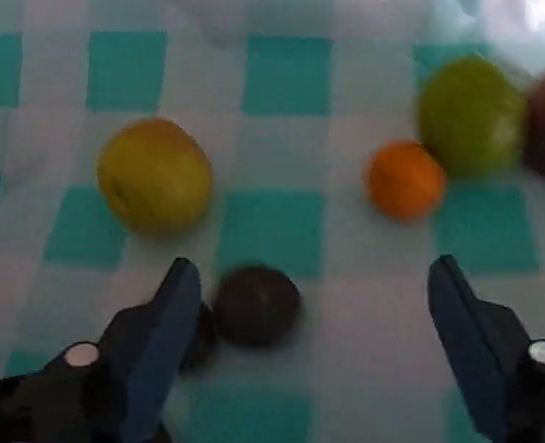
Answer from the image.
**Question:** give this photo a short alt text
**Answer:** open gripper over fruit on a checked cloth

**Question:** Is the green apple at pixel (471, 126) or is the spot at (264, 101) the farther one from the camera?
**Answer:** The farther one is the spot at (264, 101).

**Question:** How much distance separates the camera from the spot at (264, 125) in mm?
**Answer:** About 277 mm.

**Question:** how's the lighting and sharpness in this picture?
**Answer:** it's pretty dim and blurry, with a brighter patch near the top right.

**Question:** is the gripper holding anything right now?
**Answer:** no, its jaws are open with nothing gripped between them, though a dark round object sits close to the left one.

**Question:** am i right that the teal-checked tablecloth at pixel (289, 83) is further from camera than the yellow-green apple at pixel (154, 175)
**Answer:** yes

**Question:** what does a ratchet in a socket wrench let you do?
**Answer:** it lets you keep turning a fastener one way without taking the wrench off between strokes.

